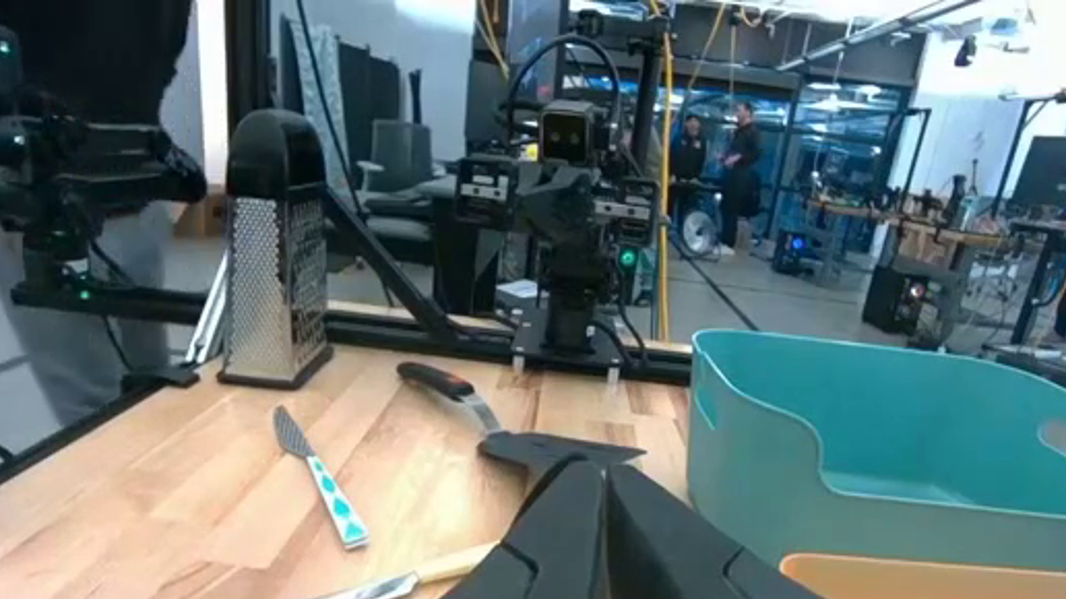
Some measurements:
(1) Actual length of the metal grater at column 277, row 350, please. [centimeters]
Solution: My estimate is 24.4 centimeters.
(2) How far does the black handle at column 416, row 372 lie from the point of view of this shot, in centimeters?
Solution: Maybe 65.6 centimeters.
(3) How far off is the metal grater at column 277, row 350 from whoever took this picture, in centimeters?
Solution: Somewhere near 61.7 centimeters.
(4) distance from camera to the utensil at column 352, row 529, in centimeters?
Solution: Roughly 41.0 centimeters from the viewpoint.
